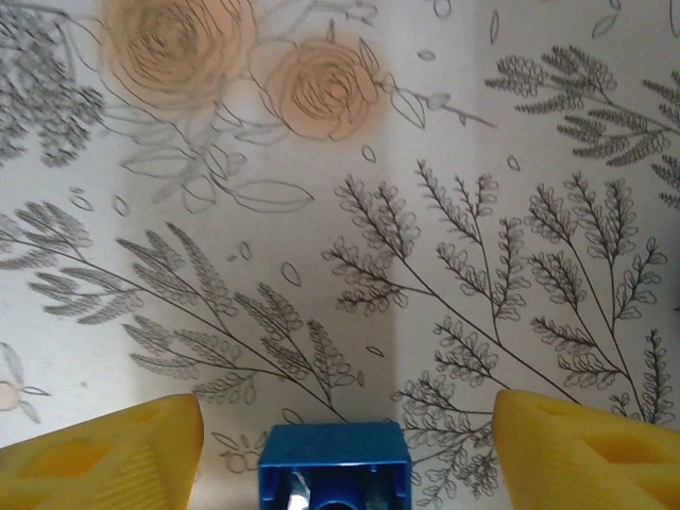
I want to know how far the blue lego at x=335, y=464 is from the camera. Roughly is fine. 8cm
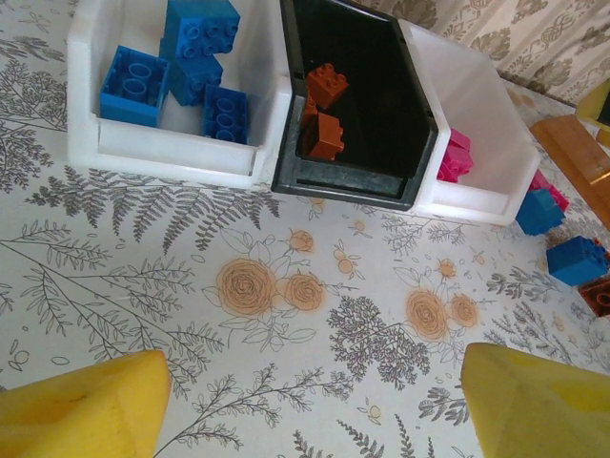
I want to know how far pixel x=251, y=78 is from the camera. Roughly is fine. 28cm
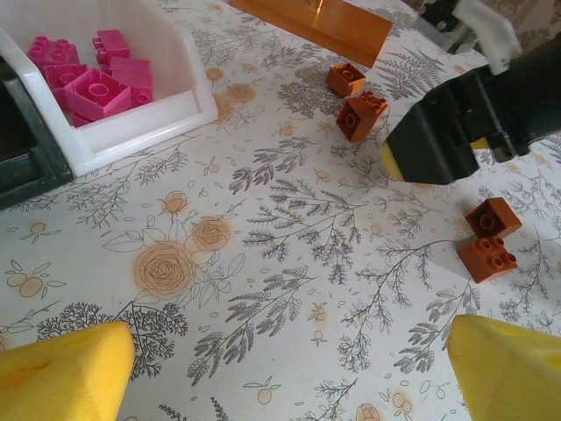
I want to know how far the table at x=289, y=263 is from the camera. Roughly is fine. 26cm
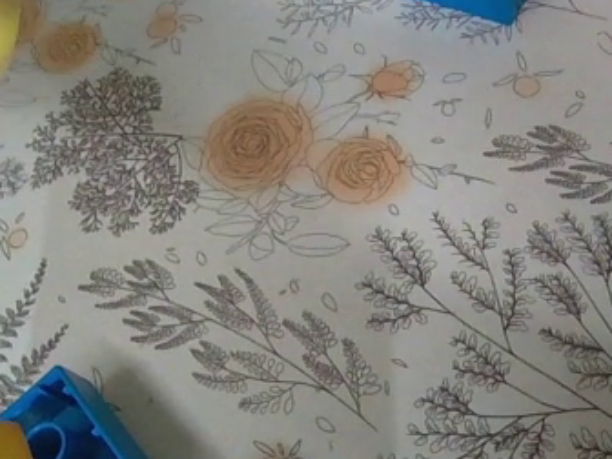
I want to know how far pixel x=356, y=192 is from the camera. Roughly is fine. 24cm
